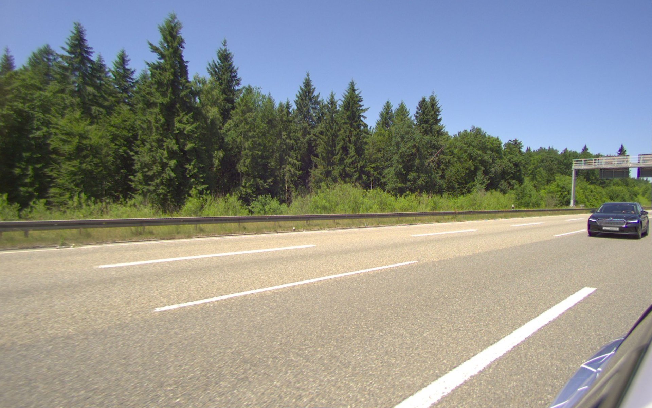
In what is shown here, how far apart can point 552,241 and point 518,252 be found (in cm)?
475

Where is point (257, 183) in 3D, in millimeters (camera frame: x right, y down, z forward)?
(-9748, -2492, 51408)

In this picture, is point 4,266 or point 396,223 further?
point 396,223

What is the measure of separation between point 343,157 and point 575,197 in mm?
40085

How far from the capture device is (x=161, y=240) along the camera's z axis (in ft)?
41.3

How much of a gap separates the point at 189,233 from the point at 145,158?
34314mm

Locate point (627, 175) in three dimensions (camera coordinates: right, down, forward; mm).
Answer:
(48527, -3770, 53464)

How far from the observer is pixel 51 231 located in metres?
11.3

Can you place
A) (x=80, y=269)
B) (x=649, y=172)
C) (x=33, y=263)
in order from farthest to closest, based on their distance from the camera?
(x=649, y=172) > (x=33, y=263) > (x=80, y=269)

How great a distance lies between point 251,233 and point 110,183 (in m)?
44.1

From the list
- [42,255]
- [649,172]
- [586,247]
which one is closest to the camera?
[42,255]

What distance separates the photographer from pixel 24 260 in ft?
26.8

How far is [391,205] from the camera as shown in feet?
99.7

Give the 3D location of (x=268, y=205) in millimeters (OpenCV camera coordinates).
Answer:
(-5165, 529, 32940)

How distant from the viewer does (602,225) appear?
1552 cm

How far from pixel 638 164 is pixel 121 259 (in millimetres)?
69133

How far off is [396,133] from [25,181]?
59.4 m

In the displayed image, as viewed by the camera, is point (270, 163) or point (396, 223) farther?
point (270, 163)

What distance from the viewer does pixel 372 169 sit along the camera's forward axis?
260 ft

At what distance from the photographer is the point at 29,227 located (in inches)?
418

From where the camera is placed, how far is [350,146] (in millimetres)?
62939

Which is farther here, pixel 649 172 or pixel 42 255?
pixel 649 172

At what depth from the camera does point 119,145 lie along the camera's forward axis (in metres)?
50.1
